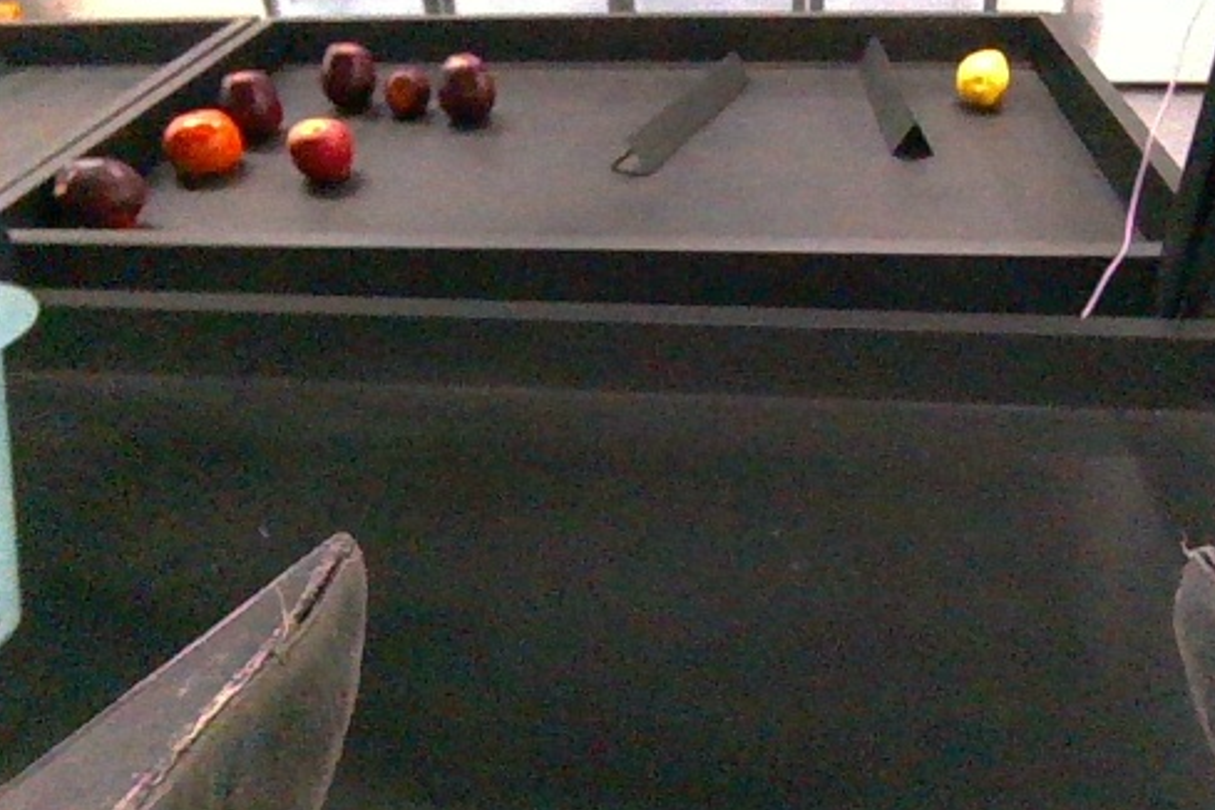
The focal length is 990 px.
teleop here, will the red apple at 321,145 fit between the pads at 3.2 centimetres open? No.
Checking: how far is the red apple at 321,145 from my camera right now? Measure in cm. That's 110.9 centimetres.
